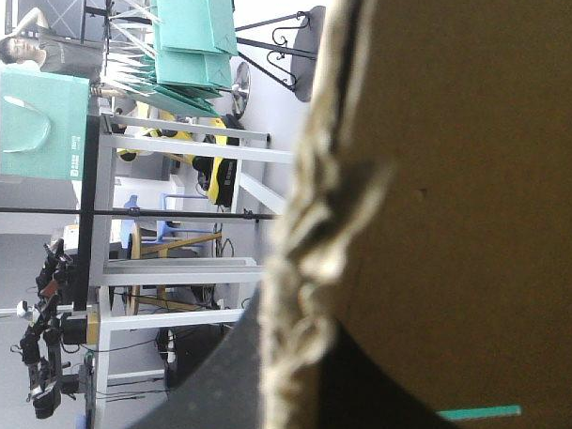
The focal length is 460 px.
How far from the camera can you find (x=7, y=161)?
1967 millimetres

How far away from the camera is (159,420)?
6.3cm

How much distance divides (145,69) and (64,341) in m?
1.231

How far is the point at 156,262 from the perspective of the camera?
2409 millimetres

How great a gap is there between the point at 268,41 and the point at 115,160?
1.203 metres

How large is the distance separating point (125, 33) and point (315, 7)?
92.8 cm

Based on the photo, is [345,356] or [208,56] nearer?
[345,356]

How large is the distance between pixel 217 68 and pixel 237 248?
172.7cm

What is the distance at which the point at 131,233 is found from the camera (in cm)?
379.4

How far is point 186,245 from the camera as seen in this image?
407.9 cm

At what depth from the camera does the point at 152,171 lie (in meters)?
4.961

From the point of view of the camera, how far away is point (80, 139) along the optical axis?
2020 millimetres

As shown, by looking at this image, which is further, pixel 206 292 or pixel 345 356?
pixel 206 292

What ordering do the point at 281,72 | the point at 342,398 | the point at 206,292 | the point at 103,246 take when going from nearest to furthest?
the point at 342,398 < the point at 103,246 < the point at 281,72 < the point at 206,292

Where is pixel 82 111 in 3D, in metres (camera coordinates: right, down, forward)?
(-0.872, -0.444, 1.984)

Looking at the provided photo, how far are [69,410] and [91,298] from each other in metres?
1.257

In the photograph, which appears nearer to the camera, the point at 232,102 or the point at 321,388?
the point at 321,388

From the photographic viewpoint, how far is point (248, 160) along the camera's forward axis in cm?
322.1

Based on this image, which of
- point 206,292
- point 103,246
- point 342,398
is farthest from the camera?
point 206,292

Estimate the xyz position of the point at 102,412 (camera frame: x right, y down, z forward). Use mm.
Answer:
(-825, 892, 2166)

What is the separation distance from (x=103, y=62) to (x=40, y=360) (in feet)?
4.397

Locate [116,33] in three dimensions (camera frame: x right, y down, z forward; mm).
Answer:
(-751, -808, 2044)

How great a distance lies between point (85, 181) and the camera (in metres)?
1.717
